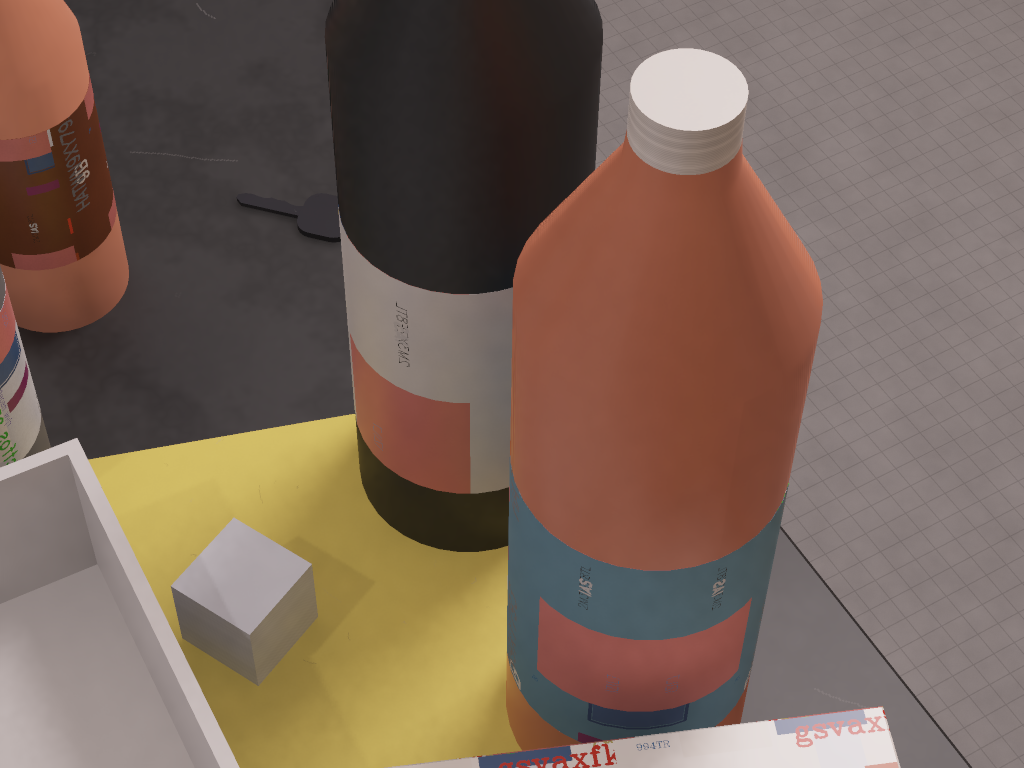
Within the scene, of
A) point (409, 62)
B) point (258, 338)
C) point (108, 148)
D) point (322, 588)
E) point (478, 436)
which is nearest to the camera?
point (409, 62)

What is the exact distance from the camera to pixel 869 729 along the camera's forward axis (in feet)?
2.182

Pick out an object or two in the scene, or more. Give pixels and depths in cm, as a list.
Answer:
- block [245, 601]: 74.9 cm

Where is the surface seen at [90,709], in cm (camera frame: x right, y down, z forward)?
(-15.5, 12.0, 75.9)

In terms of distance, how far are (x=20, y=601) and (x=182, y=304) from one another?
6.26 inches

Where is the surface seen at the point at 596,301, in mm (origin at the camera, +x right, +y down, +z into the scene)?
(23, -22, 553)

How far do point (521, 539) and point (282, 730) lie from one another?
0.520 ft

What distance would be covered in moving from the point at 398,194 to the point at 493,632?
204 mm

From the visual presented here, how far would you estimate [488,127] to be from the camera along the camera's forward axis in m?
0.625

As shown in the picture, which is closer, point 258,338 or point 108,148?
point 258,338

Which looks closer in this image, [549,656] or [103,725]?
[549,656]

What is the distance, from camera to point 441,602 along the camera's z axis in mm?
793

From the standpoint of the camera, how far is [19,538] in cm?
76.3

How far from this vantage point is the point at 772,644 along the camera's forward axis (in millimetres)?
783

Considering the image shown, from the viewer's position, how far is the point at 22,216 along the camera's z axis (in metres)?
0.817

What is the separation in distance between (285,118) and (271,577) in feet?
0.913

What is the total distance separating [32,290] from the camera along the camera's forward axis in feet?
2.797

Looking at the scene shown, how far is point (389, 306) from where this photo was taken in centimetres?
70.3
